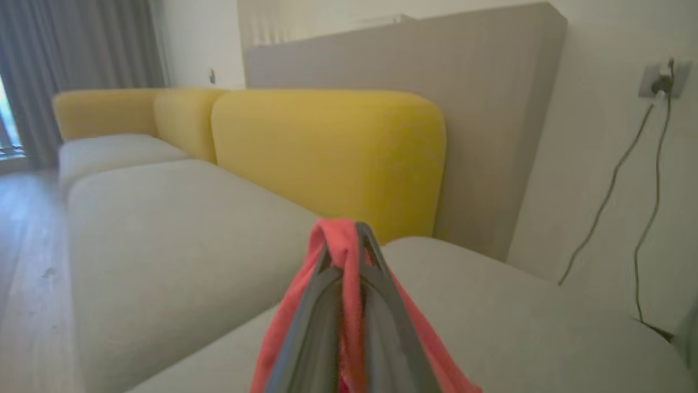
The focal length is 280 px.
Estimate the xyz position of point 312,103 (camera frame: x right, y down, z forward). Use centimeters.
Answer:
(-11.1, -28.6, 85.7)

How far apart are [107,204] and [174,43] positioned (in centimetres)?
228.4

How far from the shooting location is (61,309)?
87.6 cm

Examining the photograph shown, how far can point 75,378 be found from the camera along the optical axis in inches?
25.80

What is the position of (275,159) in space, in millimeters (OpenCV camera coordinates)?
(-267, -136, 1009)

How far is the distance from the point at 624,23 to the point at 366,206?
85.2 cm

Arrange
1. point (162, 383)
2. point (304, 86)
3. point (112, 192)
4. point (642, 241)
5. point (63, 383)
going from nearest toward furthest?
point (162, 383)
point (63, 383)
point (642, 241)
point (112, 192)
point (304, 86)

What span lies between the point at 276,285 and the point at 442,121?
0.627 metres

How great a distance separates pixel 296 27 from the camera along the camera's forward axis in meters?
1.655

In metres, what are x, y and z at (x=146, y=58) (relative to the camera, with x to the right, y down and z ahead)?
(-2.088, -1.425, 2.817)

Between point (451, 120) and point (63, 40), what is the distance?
3.410 metres

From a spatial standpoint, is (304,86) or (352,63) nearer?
(352,63)

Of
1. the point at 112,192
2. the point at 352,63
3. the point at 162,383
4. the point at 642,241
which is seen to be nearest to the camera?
the point at 162,383

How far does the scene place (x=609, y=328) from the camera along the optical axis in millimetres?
389

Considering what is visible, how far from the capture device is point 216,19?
5.776 feet

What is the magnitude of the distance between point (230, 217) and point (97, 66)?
9.959 feet

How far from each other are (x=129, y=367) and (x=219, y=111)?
3.904 ft

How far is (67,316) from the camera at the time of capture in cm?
84.0

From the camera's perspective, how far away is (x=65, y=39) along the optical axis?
233.9cm

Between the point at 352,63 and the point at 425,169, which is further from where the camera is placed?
the point at 352,63

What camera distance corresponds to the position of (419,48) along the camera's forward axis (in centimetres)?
86.4

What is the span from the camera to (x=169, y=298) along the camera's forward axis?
0.458m

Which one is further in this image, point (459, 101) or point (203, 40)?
point (203, 40)
